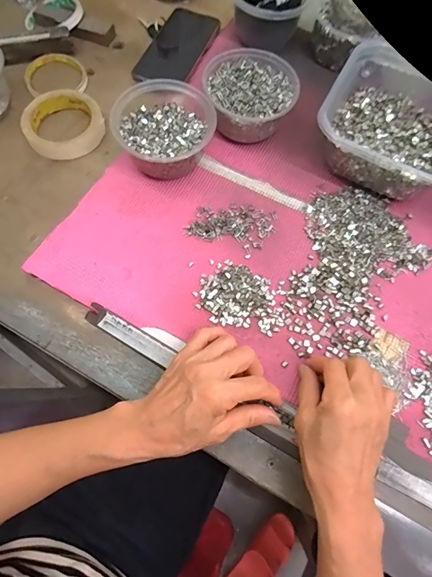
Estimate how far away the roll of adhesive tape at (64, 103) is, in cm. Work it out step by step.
Endpoints: (20, 124), (105, 124)
True size ≈ 11.0 cm
Apparent size = 105 - 20 = 85 px
Focal length ≈ 360 px
Depth = focal length * true size / apparent size = 360 * 11.0 / 85 = 46.6 cm
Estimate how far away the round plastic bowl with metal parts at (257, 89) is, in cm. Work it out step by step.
Endpoints: (203, 89), (300, 89)
True size ≈ 12.4 cm
Apparent size = 300 - 203 = 97 px
Depth = focal length * true size / apparent size = 360 * 12.4 / 97 = 46.0 cm
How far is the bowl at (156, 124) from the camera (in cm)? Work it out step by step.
Endpoints: (109, 127), (216, 127)
True size ≈ 12.8 cm
Apparent size = 216 - 109 = 107 px
Depth = focal length * true size / apparent size = 360 * 12.8 / 107 = 43.1 cm
